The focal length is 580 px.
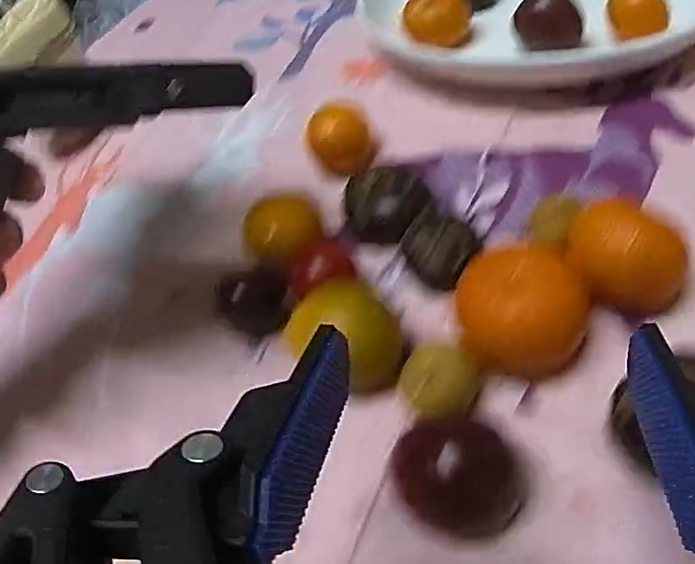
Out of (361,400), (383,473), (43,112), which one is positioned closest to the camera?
(43,112)

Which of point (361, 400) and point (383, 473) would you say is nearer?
point (383, 473)

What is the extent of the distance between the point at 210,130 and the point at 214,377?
195 millimetres

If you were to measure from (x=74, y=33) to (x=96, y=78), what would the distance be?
29.9 cm

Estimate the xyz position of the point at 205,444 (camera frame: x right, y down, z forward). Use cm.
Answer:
(-2.3, 2.5, 8.6)

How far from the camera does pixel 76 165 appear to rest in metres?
0.410

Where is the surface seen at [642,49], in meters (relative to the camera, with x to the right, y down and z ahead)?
(0.139, -0.110, 0.232)

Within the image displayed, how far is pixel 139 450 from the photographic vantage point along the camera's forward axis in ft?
0.733

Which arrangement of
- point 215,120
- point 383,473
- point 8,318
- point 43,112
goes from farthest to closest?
1. point 215,120
2. point 8,318
3. point 383,473
4. point 43,112

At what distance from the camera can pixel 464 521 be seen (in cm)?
14.5

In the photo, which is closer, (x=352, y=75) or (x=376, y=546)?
(x=376, y=546)

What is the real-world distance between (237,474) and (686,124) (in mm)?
255

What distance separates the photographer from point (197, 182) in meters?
0.334

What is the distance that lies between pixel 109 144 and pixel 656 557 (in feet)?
1.374

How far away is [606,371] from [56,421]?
0.797ft

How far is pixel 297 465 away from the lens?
0.092m

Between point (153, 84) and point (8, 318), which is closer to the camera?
point (153, 84)

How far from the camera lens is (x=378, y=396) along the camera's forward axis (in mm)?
203

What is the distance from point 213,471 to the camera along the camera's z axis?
81 mm

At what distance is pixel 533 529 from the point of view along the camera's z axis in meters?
0.154

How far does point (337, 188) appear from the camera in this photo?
0.943ft

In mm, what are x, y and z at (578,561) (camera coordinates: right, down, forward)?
(60, 83, 143)

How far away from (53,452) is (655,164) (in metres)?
0.308
